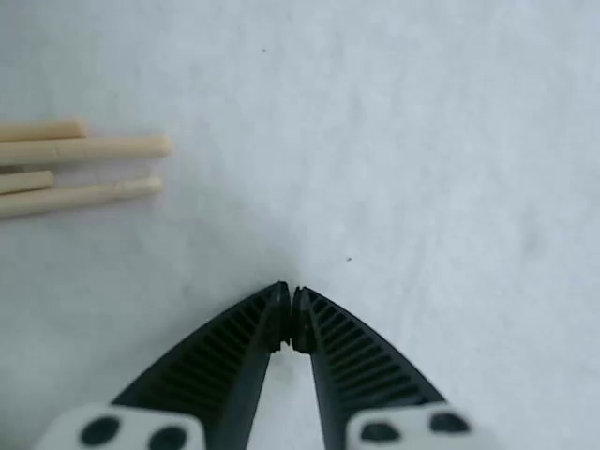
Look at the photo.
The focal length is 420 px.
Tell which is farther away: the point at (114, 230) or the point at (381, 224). The point at (381, 224), it's more distant.
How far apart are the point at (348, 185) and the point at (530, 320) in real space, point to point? Best guess: 9.6 centimeters.
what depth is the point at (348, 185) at Depth: 14.9 centimeters.
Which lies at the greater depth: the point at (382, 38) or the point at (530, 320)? Looks like the point at (530, 320).
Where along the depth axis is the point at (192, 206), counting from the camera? Approximately 13.7 centimeters.
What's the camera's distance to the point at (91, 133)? I'd estimate 12.8 centimeters.
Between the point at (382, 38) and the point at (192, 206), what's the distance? Just about 8.4 centimeters.
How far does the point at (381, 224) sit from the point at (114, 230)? roughly 9.0 centimeters
